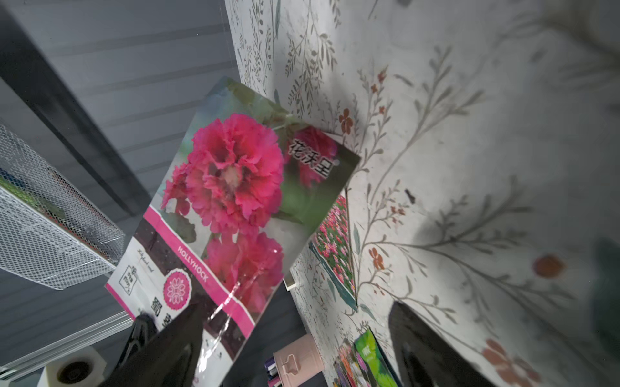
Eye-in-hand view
The true width of the Hollyhock packet is 0.15 m.
